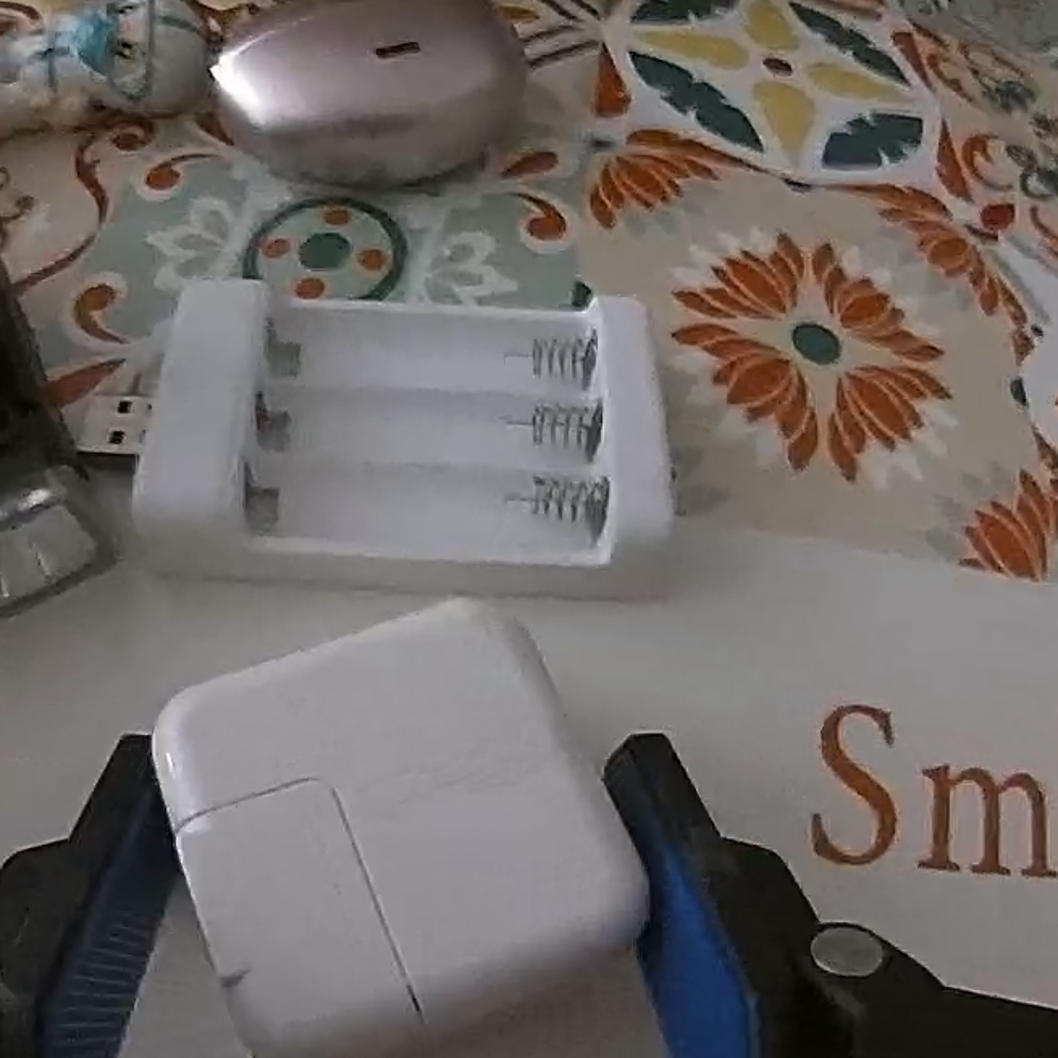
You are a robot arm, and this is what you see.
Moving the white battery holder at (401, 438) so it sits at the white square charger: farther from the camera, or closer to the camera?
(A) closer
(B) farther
(A)
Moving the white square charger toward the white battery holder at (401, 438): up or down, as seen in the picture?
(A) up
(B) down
(A)
